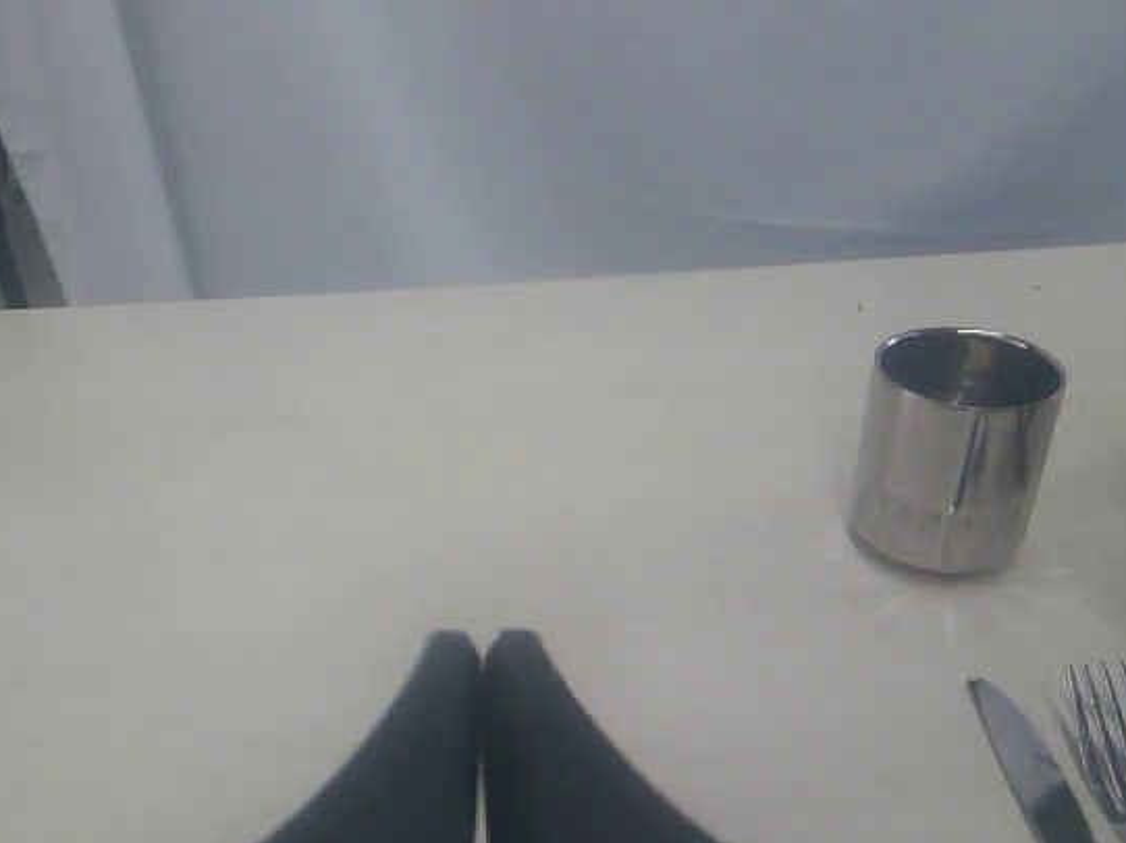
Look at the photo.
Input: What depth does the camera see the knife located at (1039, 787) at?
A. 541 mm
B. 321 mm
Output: B
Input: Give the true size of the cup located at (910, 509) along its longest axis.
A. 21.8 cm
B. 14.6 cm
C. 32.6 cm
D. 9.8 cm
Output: D
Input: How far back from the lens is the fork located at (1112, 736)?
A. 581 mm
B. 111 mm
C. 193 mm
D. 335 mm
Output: D
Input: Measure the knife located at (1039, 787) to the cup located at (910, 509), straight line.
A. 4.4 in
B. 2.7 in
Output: A
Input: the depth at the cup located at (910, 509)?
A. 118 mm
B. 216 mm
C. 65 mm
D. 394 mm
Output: D
